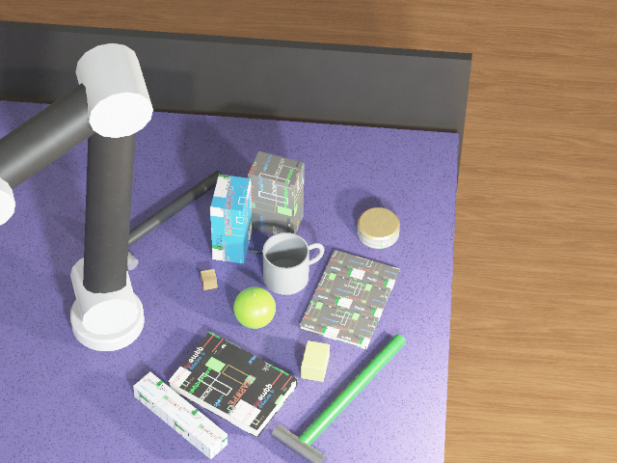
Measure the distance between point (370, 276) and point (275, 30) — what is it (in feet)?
5.025

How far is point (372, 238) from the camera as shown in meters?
3.641

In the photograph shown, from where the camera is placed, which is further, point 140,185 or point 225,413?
point 140,185

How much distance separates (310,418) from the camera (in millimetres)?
3413

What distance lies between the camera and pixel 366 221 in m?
3.665

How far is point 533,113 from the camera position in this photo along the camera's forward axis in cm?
480.5

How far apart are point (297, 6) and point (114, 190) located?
196.1 cm

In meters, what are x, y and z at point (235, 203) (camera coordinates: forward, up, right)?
(3.523, 0.055, -0.140)

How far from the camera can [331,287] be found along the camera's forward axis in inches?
141.34

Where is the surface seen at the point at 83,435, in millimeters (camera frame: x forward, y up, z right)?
(3385, -378, -417)

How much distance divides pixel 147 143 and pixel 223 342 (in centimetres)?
55.7

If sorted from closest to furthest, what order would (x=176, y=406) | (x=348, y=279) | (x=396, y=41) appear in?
(x=176, y=406) < (x=348, y=279) < (x=396, y=41)

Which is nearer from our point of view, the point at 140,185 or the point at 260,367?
the point at 260,367

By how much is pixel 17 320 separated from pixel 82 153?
1.441 feet

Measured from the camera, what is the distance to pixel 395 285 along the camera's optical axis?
3.608 metres

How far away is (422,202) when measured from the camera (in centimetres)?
374.3

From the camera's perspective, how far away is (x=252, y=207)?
3644 mm
